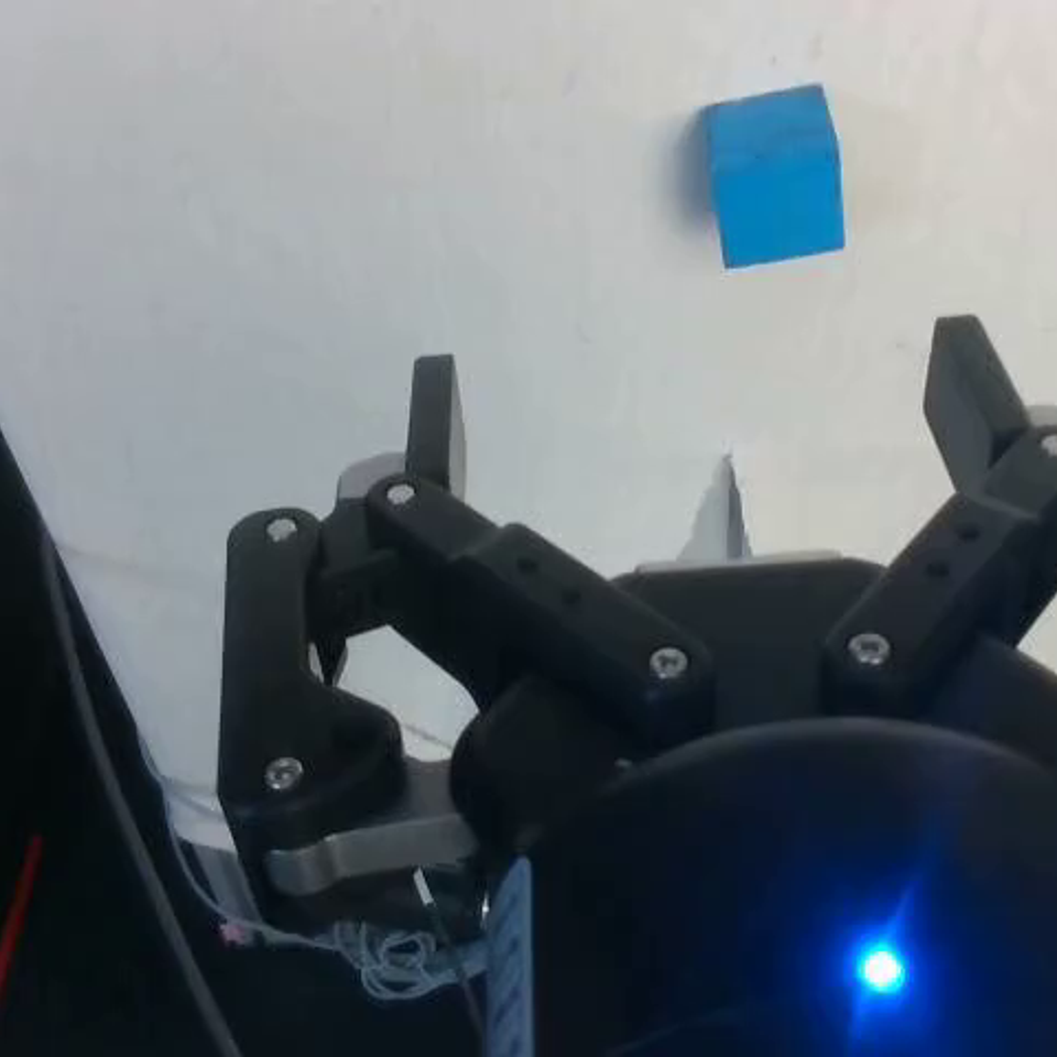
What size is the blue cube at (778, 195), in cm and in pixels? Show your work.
Physical size: about 6.6 cm
Edge pixels: (762, 95), (789, 256)
Size in the image = sqrt((789 - 762)^2 + (256 - 95)^2) = 163 px
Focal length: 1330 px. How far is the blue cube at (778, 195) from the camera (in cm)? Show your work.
Depth = focal length * physical size / size in the image = 1330 * 6.6 / 163 = 53.9 cm
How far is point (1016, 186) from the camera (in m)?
0.58
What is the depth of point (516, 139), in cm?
57.1
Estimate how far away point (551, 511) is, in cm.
72.7
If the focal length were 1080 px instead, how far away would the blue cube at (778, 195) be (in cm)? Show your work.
Depth = focal length * physical size / size in the image = 1080 * 6.6 / 163 = 43.7 cm
